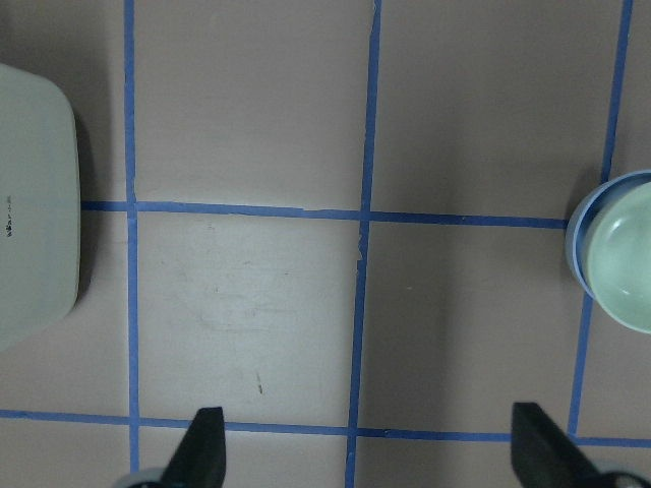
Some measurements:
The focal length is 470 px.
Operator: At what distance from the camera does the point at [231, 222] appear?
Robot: About 48.0 cm
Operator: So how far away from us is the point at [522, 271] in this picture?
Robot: About 48.7 cm
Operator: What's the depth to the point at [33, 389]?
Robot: About 50.8 cm
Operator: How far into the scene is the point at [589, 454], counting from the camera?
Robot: About 51.6 cm
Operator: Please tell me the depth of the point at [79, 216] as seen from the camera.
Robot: About 46.4 cm
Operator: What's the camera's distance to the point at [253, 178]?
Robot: About 47.4 cm
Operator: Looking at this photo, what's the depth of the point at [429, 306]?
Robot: About 49.2 cm
